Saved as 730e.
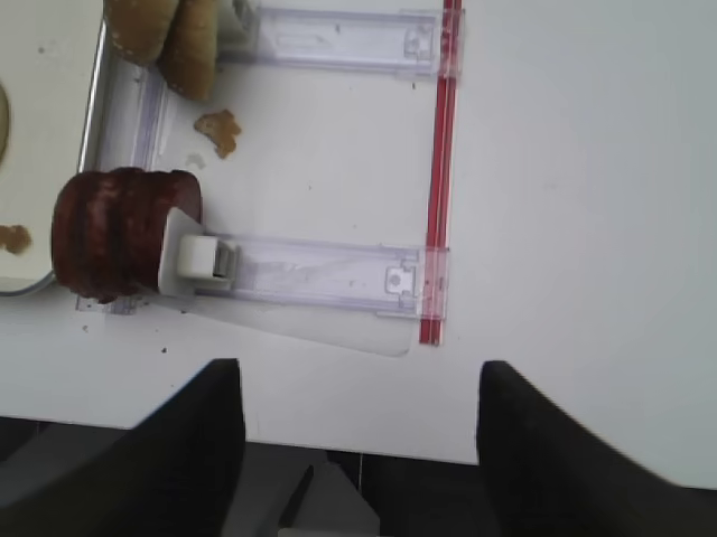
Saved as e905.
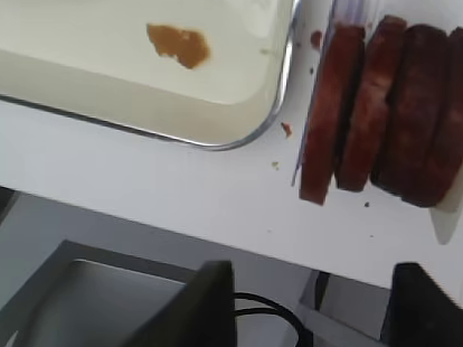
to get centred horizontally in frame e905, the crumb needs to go left.
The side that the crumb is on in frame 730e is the left.
